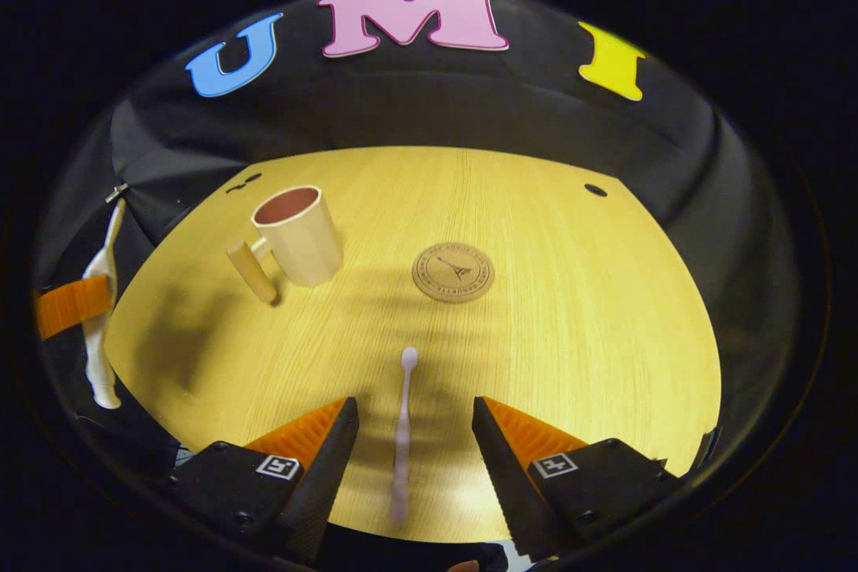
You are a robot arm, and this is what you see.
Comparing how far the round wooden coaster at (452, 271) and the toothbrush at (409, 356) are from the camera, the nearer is the toothbrush.
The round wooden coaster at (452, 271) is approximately 9 cm in width.
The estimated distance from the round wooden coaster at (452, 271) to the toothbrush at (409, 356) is 12 cm.
